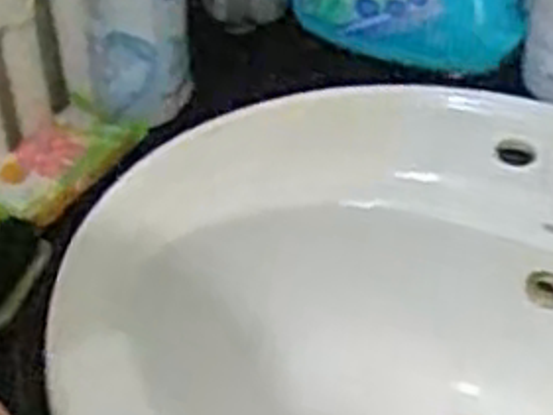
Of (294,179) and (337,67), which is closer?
(294,179)

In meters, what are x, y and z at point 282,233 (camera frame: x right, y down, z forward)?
(0.004, 0.017, 0.876)

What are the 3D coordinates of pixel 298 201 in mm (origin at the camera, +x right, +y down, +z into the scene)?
(15, -4, 876)

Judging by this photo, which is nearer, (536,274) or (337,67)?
(536,274)

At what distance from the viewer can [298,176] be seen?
2.878 ft

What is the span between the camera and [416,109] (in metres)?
0.914

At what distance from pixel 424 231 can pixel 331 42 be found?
20.2 cm

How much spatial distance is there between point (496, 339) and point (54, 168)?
0.320m

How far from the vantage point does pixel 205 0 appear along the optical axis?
3.308ft

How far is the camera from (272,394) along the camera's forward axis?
897mm

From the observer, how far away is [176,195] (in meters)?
0.862

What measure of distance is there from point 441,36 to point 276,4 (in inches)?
5.38

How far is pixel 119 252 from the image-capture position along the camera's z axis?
0.853 meters

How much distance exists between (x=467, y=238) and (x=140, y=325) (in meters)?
0.224

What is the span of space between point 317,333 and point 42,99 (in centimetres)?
25.0

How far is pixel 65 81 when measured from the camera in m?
0.916

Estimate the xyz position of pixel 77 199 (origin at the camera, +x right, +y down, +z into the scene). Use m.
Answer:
(-0.130, -0.005, 0.854)

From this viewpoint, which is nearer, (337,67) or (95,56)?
(95,56)

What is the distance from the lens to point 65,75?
3.000 feet

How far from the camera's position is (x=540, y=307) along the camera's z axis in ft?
2.843

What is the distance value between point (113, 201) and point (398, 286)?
201mm
